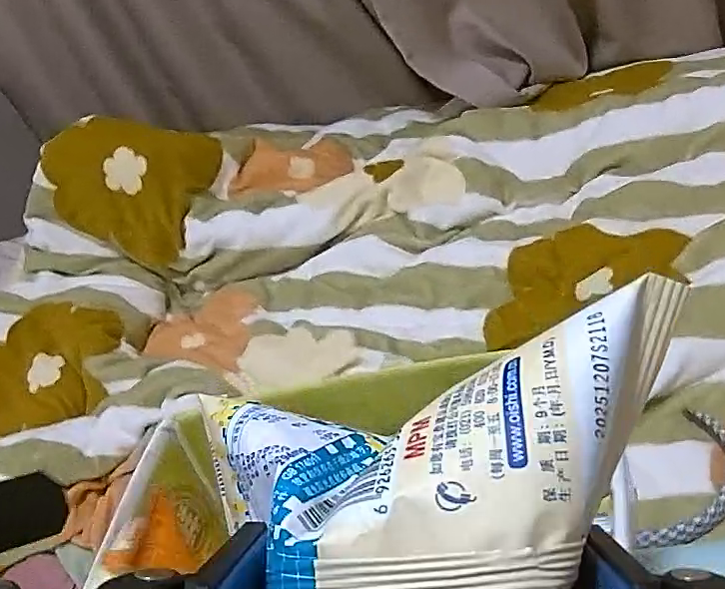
How far from the camera would you say pixel (168,245) is?
Approx. 1.166 m.
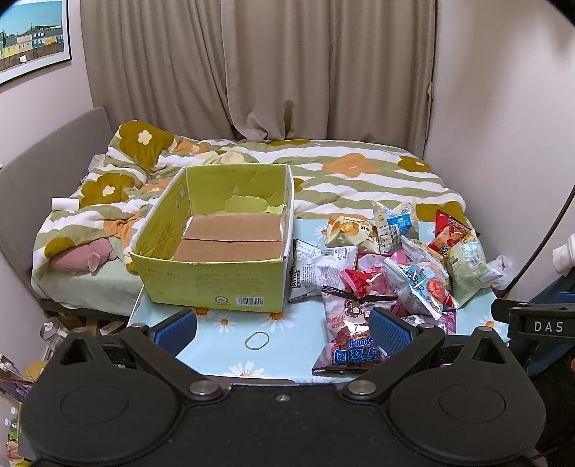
How far from the camera would you say pixel (136,185) is?
Approx. 1.111 m.
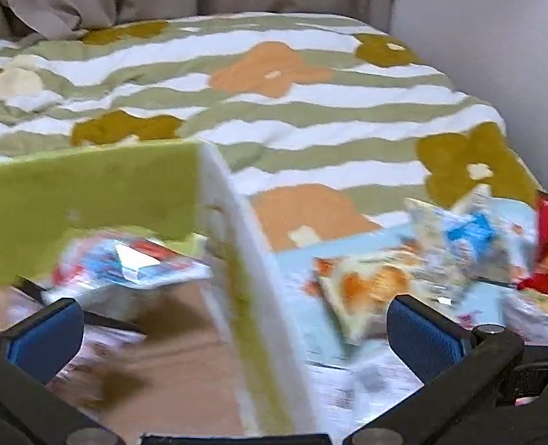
How far from the camera would you say pixel (318,142) is?
Approx. 0.949 m.
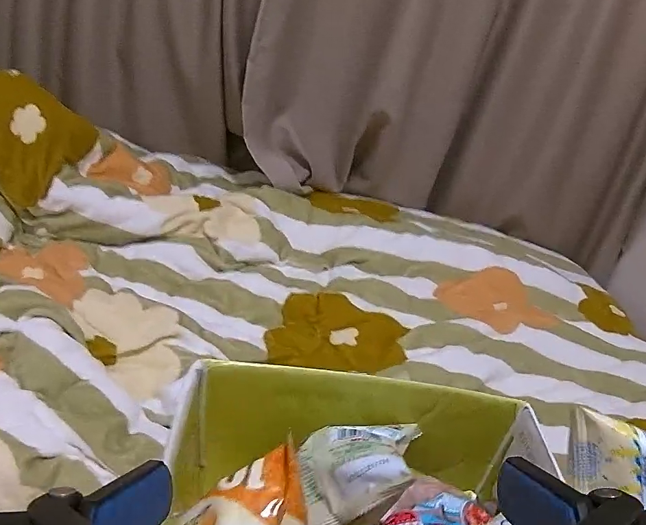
How far from the camera would you say pixel (53,22) is?
Approx. 1.126 m.
